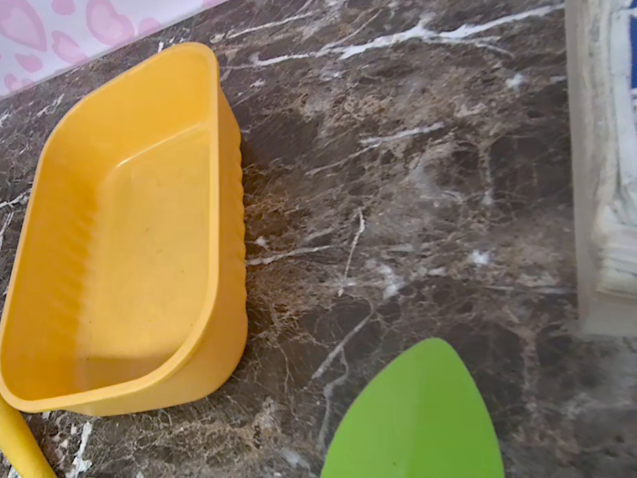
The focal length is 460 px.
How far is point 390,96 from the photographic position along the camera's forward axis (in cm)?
33.4

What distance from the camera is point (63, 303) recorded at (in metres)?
0.293

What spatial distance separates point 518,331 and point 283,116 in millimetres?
210

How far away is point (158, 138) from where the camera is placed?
37.8 cm

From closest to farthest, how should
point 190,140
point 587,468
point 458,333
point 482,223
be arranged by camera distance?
point 587,468, point 458,333, point 482,223, point 190,140

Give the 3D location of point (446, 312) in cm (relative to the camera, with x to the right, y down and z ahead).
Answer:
(6.0, 3.6, 25.1)

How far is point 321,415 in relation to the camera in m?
0.240

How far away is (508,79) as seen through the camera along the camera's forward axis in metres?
0.311

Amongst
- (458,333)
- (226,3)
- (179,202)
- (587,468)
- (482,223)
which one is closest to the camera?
(587,468)

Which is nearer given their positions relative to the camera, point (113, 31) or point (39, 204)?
point (39, 204)

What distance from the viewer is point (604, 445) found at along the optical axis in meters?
0.208

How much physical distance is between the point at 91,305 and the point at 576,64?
0.316 metres

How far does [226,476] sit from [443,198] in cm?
18.6

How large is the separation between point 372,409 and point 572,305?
97 mm

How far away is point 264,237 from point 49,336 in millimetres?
161

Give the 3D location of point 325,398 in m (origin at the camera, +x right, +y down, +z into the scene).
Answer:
(0.002, 0.078, 0.244)

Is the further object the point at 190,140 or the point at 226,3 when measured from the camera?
the point at 226,3

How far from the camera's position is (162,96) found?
0.353 meters

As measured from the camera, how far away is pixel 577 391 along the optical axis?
0.720 ft

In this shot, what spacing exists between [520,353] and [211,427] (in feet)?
0.517

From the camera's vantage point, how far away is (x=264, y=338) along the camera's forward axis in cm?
27.1

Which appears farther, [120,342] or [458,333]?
[120,342]

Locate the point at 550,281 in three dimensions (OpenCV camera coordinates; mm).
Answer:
(101, 20, 246)
